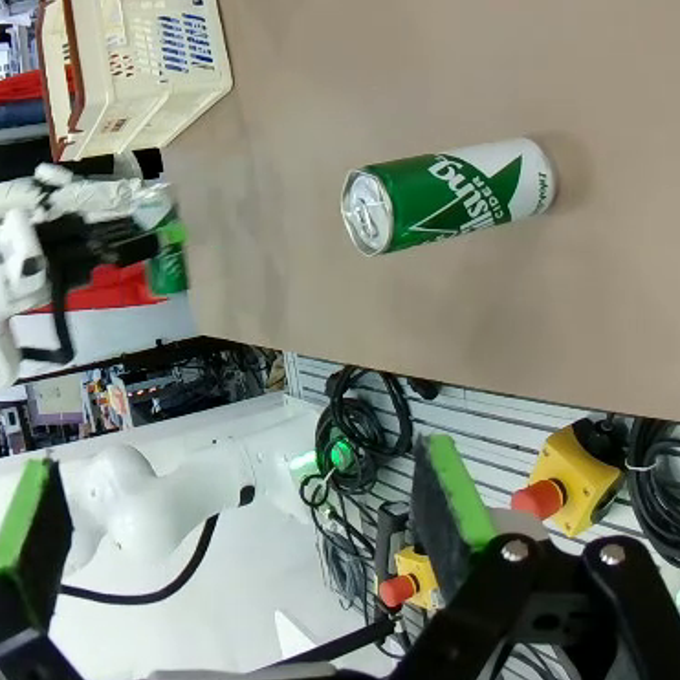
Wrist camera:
The photo shows the can at (444, 200), relative to the basket at (131, 41), on the right.
The vertical direction in the picture that takes the basket at (131, 41) to the can at (444, 200) is down.
versus the basket at (131, 41), the can at (444, 200) in camera depth: closer
